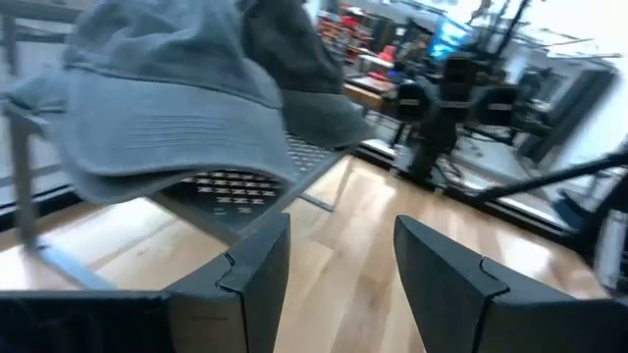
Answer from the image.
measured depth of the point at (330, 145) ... 37 cm
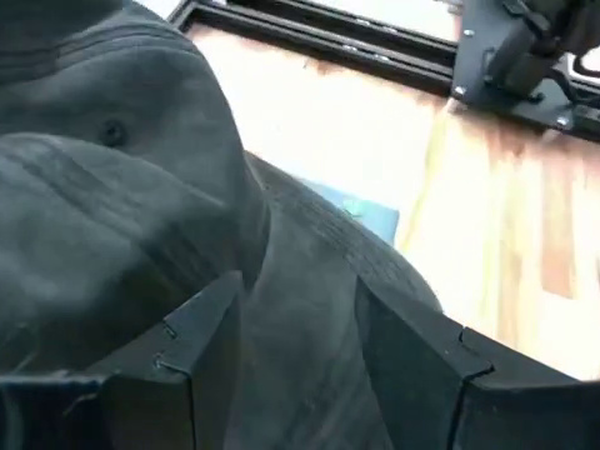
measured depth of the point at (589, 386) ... 4 cm
